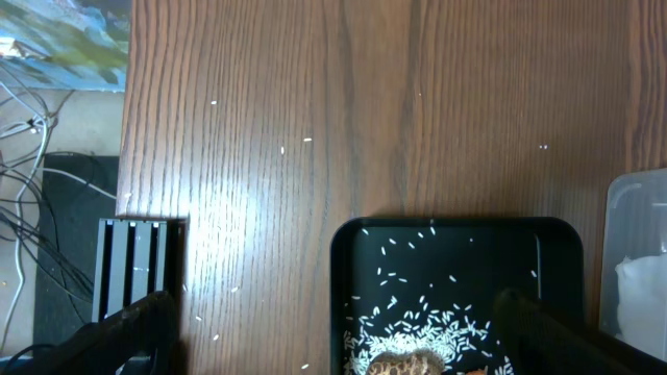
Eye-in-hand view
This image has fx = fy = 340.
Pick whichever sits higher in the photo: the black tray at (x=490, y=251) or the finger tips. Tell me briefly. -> In the photo, the black tray at (x=490, y=251) appears higher than the finger tips.
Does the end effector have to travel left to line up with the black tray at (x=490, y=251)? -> No
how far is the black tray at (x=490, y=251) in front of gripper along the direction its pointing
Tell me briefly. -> About 16.3 centimetres.
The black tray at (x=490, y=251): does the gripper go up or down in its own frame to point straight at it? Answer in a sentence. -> Shift down.
